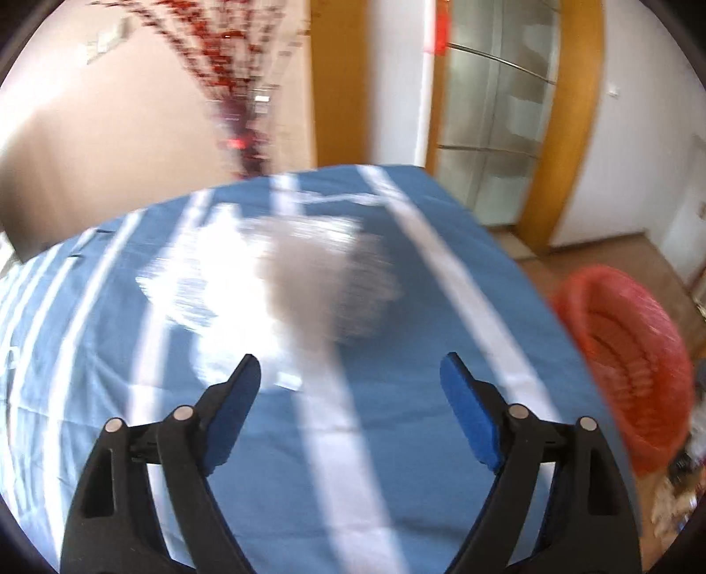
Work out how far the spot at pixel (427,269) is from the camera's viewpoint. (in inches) 9 inches
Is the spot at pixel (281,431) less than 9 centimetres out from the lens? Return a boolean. false
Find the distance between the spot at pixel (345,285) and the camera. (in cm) 20 centimetres
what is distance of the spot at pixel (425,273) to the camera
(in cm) 23 centimetres
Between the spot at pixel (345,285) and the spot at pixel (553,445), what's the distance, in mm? 166 millimetres
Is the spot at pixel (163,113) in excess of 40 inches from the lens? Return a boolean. false
